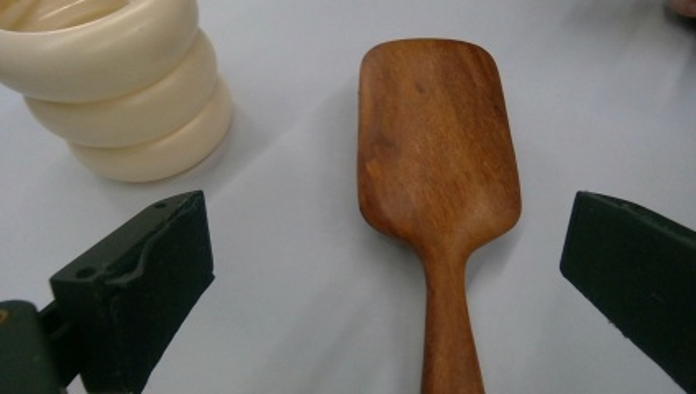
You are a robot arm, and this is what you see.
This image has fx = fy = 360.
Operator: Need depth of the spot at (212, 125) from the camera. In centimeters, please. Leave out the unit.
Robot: 22.5
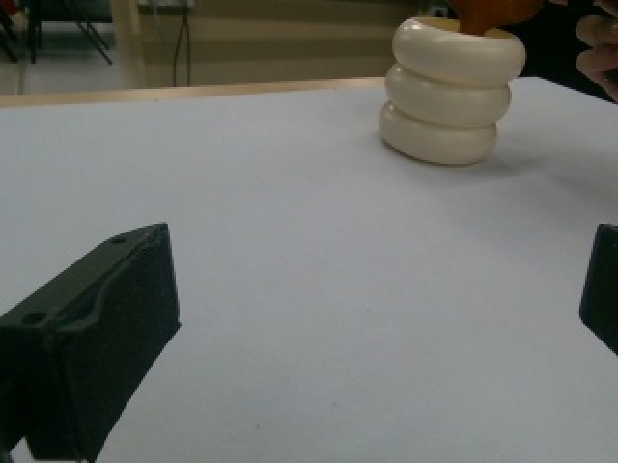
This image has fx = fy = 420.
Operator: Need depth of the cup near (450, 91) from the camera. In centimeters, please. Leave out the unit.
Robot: 30.7
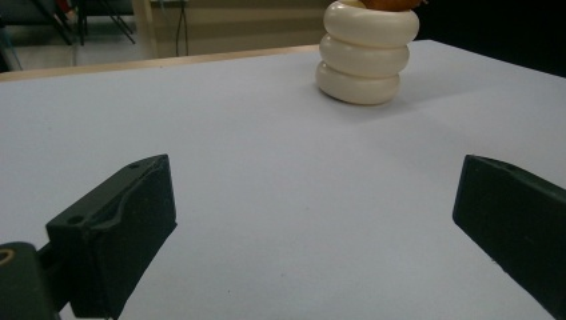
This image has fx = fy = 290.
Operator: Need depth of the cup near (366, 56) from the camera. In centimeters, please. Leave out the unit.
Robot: 30.5
